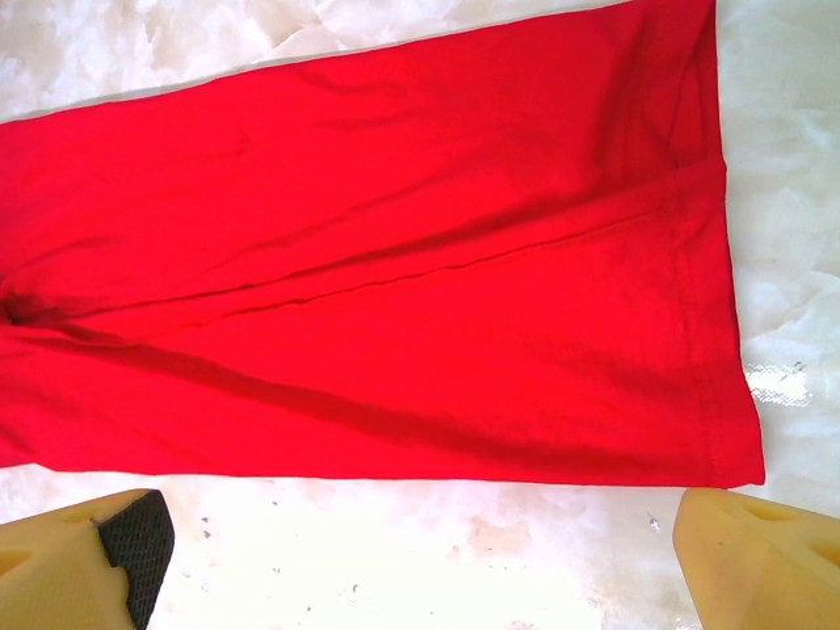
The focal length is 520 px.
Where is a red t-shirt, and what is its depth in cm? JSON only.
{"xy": [395, 290], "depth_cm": 25.5}
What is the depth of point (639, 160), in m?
0.222
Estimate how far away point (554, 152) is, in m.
0.234
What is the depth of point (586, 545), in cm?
23.2
